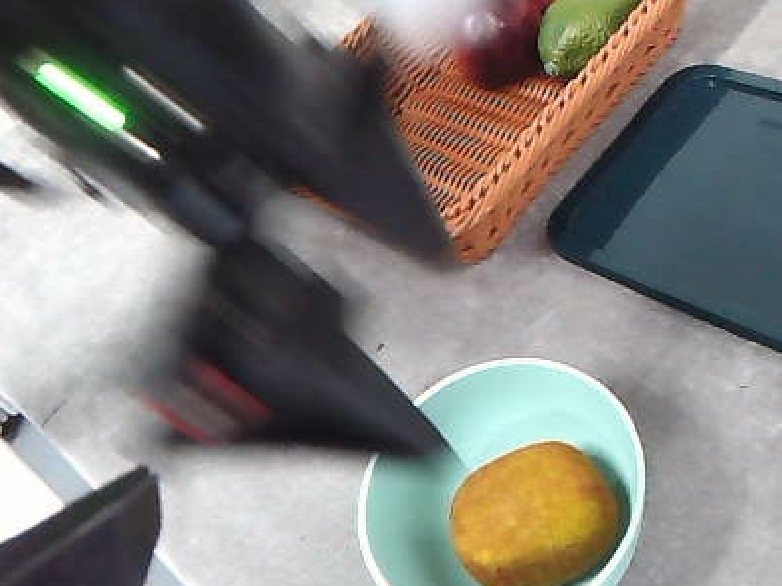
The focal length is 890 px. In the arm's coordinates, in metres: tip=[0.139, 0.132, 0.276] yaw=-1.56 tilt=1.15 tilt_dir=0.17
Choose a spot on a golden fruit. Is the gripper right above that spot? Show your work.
Golden fruit: pixel (535, 517)
Where the gripper would land: below the picture
Gap right in the picture ≈ -0.054 m
Gap up in the picture ≈ 0.113 m
Picture right, in the arm's axes = (cos(yaw), sin(yaw)) = (cos(-1.56), sin(-1.56)) = (0.011, -1.000)
Picture up, in the arm's axes = (-sin(yaw), cos(yaw)) = (1.000, 0.011)
Move = gap right × picture right + gap up × picture up = -0.054 × (0.011, -1.000) + 0.113 × (1.000, 0.011) = (0.112, 0.055) m
New position = tip + move = (0.139, 0.132) + (0.112, 0.055) = (0.251, 0.187) m
Length of the move = √(0.112² + 0.055²) = 0.125 m
Lined up (within 0.02 m)? 0.125 ≥ 0.02, so no
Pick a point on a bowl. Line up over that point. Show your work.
Bowl: pixel (509, 394)
Where the gripper would land: below the picture
Gap right in the picture ≈ -0.067 m
Gap up in the picture ≈ 0.185 m
Picture right, in the arm's axes = (cos(yaw), sin(yaw)) = (cos(-1.56), sin(-1.56)) = (0.011, -1.000)
Picture up, in the arm's axes = (-sin(yaw), cos(yaw)) = (1.000, 0.011)
Move = gap right × picture right + gap up × picture up = -0.067 × (0.011, -1.000) + 0.185 × (1.000, 0.011) = (0.184, 0.069) m
New position = tip + move = (0.139, 0.132) + (0.184, 0.069) = (0.323, 0.201) m
Length of the move = √(0.184² + 0.069²) = 0.197 m
Lined up before moving (within 0.02 m)? 0.197 ≥ 0.02, so no
